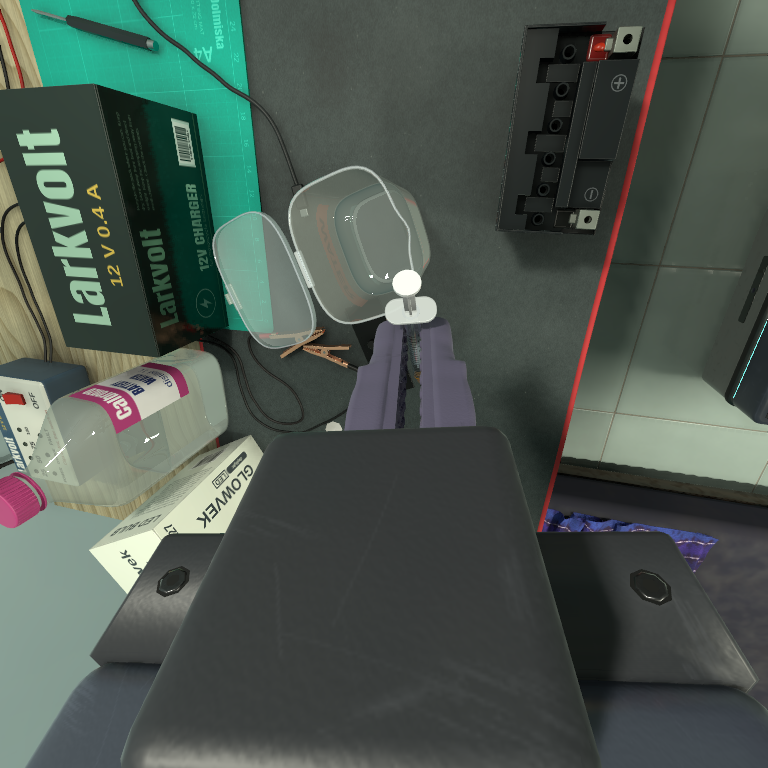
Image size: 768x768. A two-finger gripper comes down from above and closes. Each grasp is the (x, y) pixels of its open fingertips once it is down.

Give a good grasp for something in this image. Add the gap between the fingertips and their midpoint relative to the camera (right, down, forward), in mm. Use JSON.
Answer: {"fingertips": [[97, 6], [99, 53]], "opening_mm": 32, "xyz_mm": [-245, -304, 344]}

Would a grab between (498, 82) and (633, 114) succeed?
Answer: Yes

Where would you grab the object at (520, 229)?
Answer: [[490, 143], [627, 145]]

